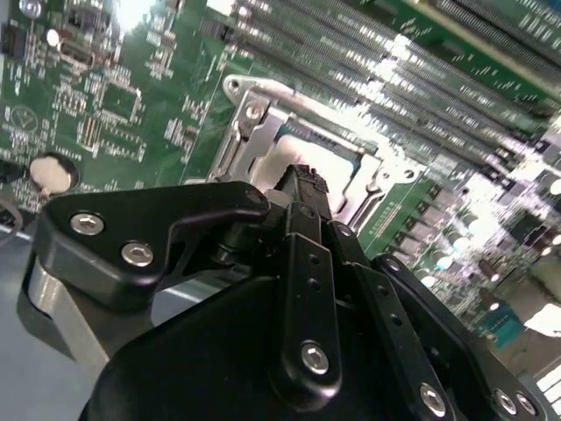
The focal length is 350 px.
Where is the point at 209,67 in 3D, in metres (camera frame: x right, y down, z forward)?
(-0.030, -0.062, 0.151)

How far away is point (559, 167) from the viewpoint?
0.546 ft

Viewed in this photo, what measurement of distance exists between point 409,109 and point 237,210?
10.0cm

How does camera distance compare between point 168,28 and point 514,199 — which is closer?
point 168,28

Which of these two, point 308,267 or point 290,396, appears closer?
point 290,396

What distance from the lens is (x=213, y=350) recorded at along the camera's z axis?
0.206 ft

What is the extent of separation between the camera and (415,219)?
0.594 ft

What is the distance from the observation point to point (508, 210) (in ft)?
0.59

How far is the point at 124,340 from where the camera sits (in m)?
0.06

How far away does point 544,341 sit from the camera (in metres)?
0.19

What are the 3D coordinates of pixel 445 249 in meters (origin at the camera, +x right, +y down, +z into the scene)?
(0.093, 0.023, 0.193)

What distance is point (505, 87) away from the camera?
0.454 ft

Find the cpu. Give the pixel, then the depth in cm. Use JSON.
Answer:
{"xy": [267, 167], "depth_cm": 16.6}

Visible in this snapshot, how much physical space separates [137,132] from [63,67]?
40 mm

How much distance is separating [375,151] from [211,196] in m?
0.10

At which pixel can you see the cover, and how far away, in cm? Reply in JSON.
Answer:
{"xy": [241, 118], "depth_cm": 15.7}

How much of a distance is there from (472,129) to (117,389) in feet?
0.55

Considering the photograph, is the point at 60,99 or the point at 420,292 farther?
the point at 60,99

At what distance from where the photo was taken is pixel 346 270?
0.10 metres
